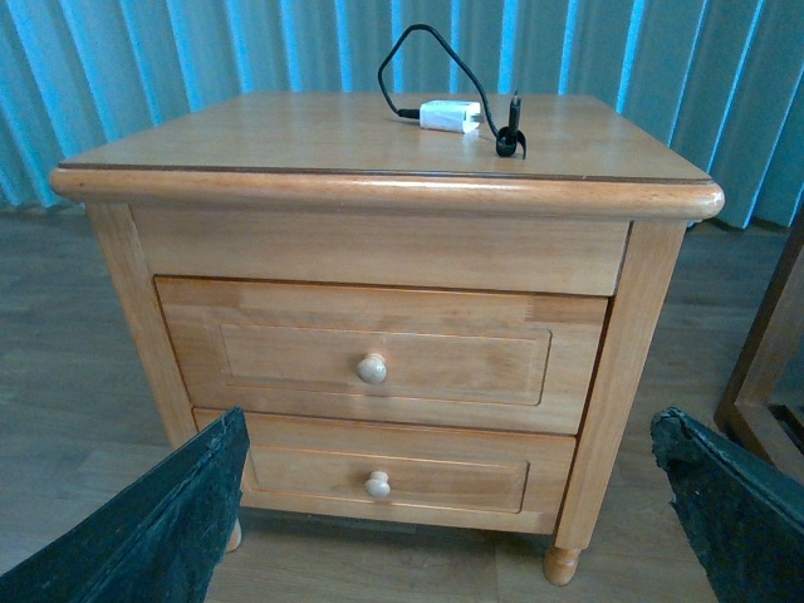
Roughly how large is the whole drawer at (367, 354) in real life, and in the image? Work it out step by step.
Real size ≈ 38.2 cm
Opposite edges: (174, 344), (592, 366)
Apparent size = √((592 - 174)² + (366 - 344)²) = 419 px
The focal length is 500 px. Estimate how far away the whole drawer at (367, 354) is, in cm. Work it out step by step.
Distance from the camera = focal length × real size / apparent size = 500 × 38.2 / 419 = 45.6 cm
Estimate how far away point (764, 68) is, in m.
1.341
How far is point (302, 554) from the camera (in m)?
0.649
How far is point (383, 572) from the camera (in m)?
0.628
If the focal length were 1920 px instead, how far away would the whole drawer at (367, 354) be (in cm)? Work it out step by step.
Distance from the camera = focal length × real size / apparent size = 1920 × 38.2 / 419 = 175.0 cm
